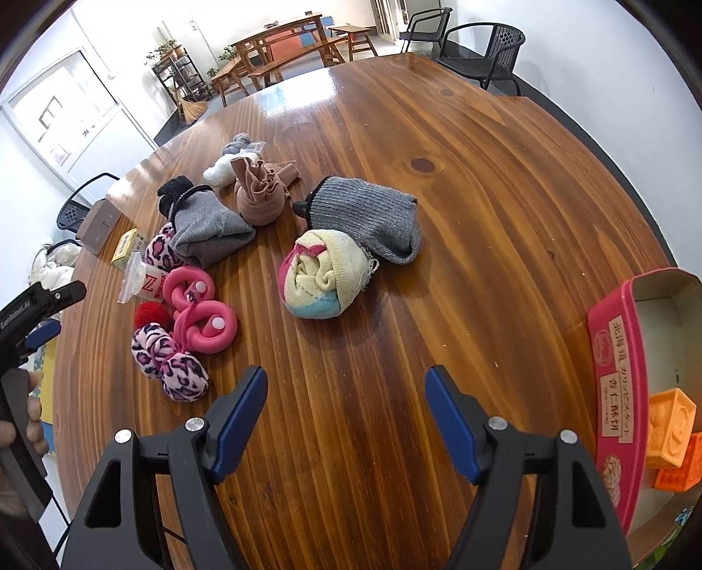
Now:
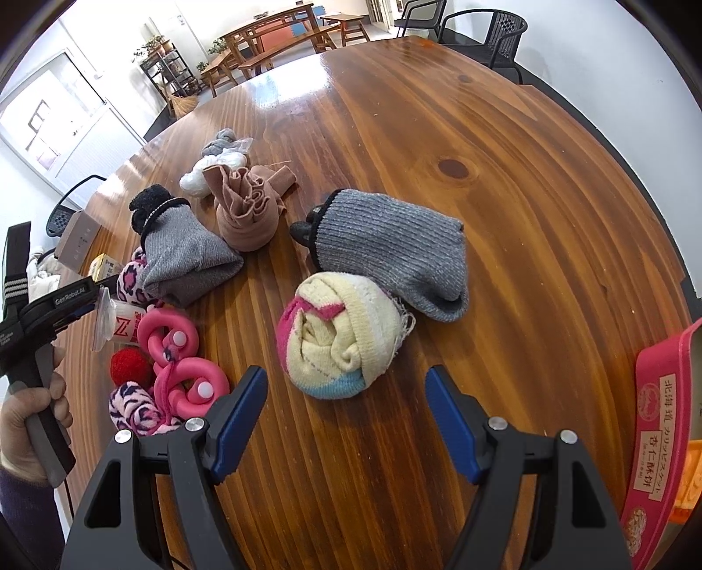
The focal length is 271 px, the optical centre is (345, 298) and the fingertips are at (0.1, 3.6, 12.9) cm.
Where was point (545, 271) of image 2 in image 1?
[494, 239]
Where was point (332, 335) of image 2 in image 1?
[317, 268]
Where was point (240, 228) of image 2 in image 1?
[255, 204]
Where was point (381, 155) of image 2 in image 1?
[367, 157]
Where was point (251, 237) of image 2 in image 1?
[263, 212]
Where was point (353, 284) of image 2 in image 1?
[333, 233]
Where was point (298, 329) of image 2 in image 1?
[294, 266]
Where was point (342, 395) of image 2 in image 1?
[323, 314]
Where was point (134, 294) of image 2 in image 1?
[161, 259]
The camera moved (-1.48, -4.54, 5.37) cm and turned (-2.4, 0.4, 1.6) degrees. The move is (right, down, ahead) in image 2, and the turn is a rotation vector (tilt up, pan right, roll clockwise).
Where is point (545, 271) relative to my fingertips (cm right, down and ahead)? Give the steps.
Same point in image 1: (494, 239)
Lens distortion: too large to triangulate
Estimated depth ≈ 15.2 cm
Right of the camera ≈ 14.1 cm
Down from the camera ≈ -2.0 cm
Offset = (right, down, depth) - fingertips = (14.1, -2.0, 15.2) - (0.1, 3.6, 12.9) = (14.0, -5.6, 2.3) cm
Would closing now pinch that exact spot? no
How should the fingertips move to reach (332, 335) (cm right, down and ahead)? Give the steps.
Same point in image 1: (317, 268)
Lens distortion: small
Corrected for the turn = (317, 268) rotated by (2.4, -0.4, -1.6) degrees = (314, 257)
Shift in y = 257 - 335 = -78 px
Pixels from centre = 257 - 298 = -41 px
Depth = (focal length · move down - pixels from centre · move ahead) / shift = (271 · (-4.54) - (-41) · 5.37) / (-78) = (-1230.34 - (-220.17)) / (-78) = -1010.17 / (-78) = 13.0 cm
Right of the camera = (x - centre x) · depth / focal length = (332 - 345) · 13.0 / 271 = -0.6 cm
Down from the camera = (y - centre y) · depth / focal length = (335 - 298) · 13.0 / 271 = 1.8 cm
Offset = (right, down, depth) - fingertips = (-0.6, 1.8, 13.0) - (0.1, 3.6, 12.9) = (-0.7, -1.8, 0.1) cm
Would closing now pinch that exact spot? no
